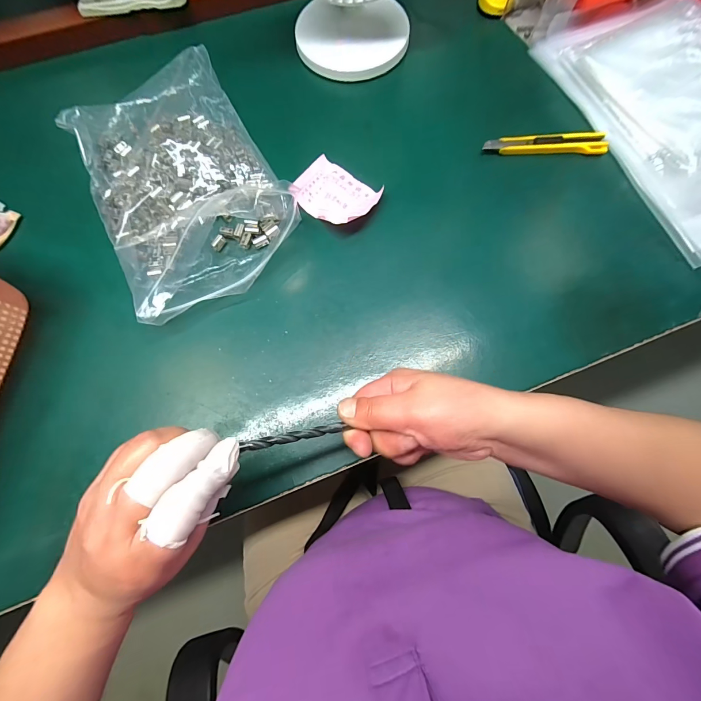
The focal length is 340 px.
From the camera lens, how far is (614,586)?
0.196 m

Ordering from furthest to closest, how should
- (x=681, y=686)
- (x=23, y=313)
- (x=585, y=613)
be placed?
1. (x=23, y=313)
2. (x=585, y=613)
3. (x=681, y=686)

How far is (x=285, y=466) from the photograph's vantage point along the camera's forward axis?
11.26 inches

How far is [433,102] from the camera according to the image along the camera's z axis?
1.263 feet

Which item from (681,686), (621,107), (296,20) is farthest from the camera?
(296,20)

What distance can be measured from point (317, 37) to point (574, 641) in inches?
23.58

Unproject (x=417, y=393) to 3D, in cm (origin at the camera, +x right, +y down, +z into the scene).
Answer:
(4.3, 2.8, 21.4)

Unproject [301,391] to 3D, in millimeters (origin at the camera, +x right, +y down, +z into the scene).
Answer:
(-44, 37, 304)

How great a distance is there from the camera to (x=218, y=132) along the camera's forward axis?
0.374m

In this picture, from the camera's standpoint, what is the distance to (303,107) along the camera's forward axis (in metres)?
0.394

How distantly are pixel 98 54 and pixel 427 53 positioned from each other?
0.423 meters

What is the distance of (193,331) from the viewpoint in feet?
1.051

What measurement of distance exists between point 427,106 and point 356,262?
0.213 meters

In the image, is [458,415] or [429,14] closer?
[458,415]

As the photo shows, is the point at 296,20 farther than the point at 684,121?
Yes

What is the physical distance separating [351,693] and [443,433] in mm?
142

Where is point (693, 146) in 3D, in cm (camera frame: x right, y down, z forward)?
(33.2, -19.7, 32.4)

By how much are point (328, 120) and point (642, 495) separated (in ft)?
1.488

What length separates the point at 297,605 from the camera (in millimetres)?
228

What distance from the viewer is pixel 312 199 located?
0.356 meters

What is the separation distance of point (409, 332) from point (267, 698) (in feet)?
0.874

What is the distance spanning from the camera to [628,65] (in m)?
0.356

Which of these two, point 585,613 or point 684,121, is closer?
point 585,613
